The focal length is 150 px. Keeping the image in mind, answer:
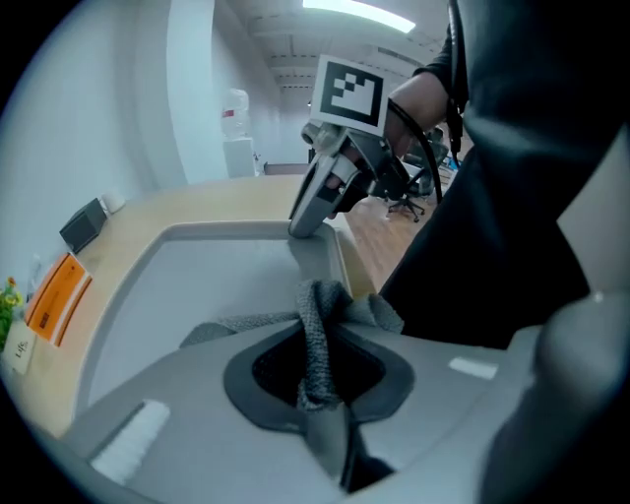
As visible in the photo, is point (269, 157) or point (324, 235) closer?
point (324, 235)

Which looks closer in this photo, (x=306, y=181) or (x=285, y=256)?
(x=285, y=256)

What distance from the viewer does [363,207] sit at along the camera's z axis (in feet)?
7.844

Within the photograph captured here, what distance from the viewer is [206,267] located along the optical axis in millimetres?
148

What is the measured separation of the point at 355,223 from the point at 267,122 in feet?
12.915

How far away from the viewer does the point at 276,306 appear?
12.4cm

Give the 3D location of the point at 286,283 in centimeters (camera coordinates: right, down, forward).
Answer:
(-2.9, 3.4, 14.2)

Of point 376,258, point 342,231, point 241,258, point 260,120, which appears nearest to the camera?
point 241,258

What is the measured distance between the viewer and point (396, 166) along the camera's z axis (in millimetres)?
142

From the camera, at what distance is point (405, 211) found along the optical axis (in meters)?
2.432

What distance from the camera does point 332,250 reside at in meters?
0.172

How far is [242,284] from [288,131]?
4.889 m

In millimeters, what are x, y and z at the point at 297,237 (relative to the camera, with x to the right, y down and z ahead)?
(-23, -15, 188)

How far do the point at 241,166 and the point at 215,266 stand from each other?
1.570 meters

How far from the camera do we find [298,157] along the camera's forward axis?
13.238 ft

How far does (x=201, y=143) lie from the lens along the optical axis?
75.7cm

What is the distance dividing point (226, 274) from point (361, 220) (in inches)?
82.89

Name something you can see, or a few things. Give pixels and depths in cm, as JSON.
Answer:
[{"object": "dark grey cloth", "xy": [317, 335], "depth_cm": 8.9}]
